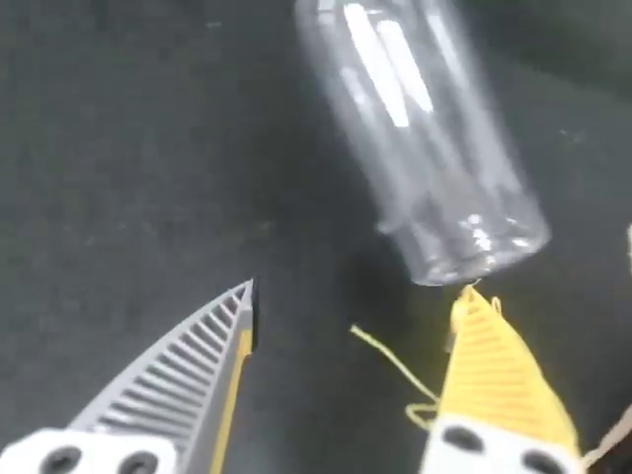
Operator: depth from camera for point column 146, row 123
[A] 6.4 in [B] 3.4 in
Robot: [A] 6.4 in
Operator: How much distance separates the camera from point column 504, row 314?
[A] 4.5 in [B] 6.4 in
Robot: [B] 6.4 in
Operator: What distance is point column 331, row 353 from the camera at?
[A] 6.6 in [B] 12.6 in
Robot: [A] 6.6 in
Operator: Could you estimate how far point column 237, row 348 is from the camera?
[A] 2.5 in [B] 4.3 in
Robot: [B] 4.3 in
Operator: Please report the distance between the lens and point column 571, row 417.
[A] 9.6 in [B] 6.6 in
Robot: [B] 6.6 in
Operator: i need the depth for point column 396, row 346
[A] 3.2 in [B] 1.5 in [C] 6.5 in
Robot: [C] 6.5 in
